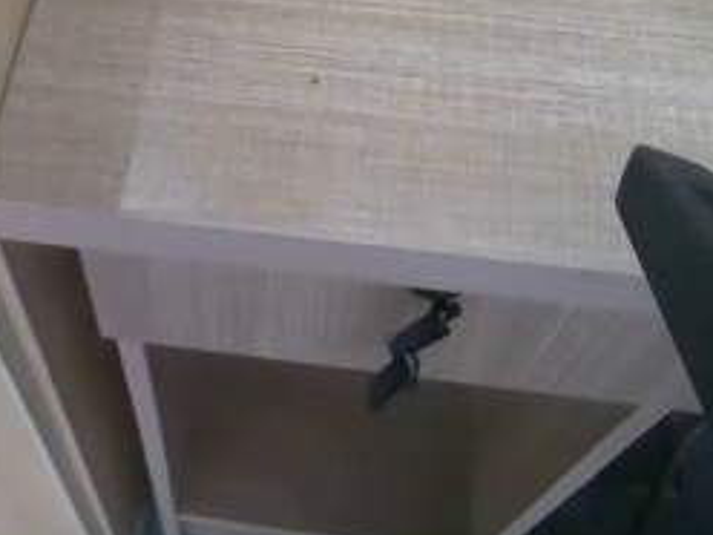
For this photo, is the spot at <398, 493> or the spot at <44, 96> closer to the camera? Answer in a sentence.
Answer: The nearer to the camera, of the spot at <398, 493> and the spot at <44, 96>, is the spot at <44, 96>.
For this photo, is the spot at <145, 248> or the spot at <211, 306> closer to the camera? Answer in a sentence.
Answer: The nearer to the camera, of the spot at <145, 248> and the spot at <211, 306>, is the spot at <145, 248>.
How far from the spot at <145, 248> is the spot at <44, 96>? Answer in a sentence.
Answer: The 3D distance between the spot at <44, 96> and the spot at <145, 248> comes to 2.6 inches.
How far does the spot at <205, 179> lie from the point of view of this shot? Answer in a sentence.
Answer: Relative to the camera, the spot at <205, 179> sits at a depth of 12.0 inches.
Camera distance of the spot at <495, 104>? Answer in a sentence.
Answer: The spot at <495, 104> has a depth from the camera of 13.2 inches.
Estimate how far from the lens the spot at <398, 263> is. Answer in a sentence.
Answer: Along the camera's viewing axis, the spot at <398, 263> is 12.3 inches out.
